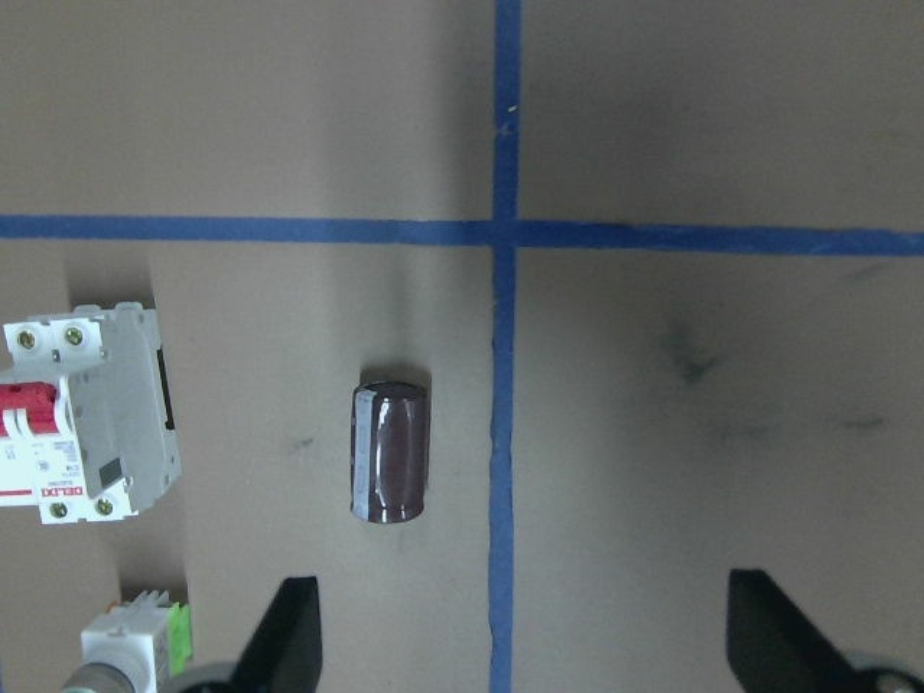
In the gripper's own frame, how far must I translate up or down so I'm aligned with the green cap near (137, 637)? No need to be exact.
down: 7 centimeters
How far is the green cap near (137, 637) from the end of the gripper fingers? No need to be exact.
19 centimeters
